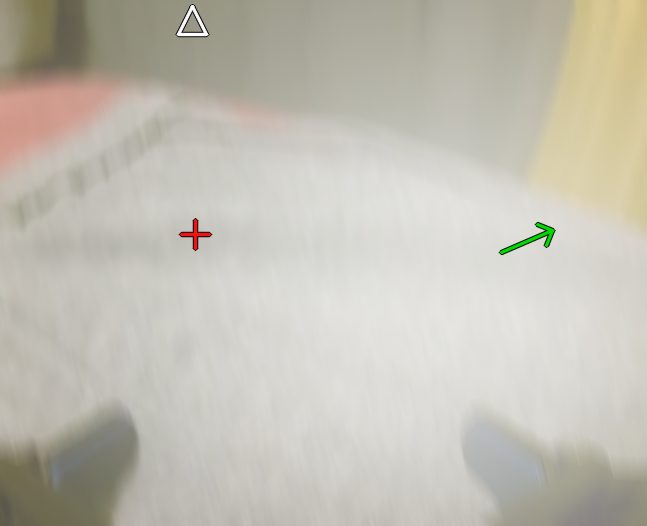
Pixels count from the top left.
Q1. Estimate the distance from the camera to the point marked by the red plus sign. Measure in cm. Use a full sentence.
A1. In camera coordinates, the point marked by the red plus sign has a depth of 19.6 cm.

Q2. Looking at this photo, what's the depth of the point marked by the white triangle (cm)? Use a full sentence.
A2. The point marked by the white triangle has a depth from the camera of 115.1 cm.

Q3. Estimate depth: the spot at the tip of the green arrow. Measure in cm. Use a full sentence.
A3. The range from the camera to the spot at the tip of the green arrow is 22.9 cm.

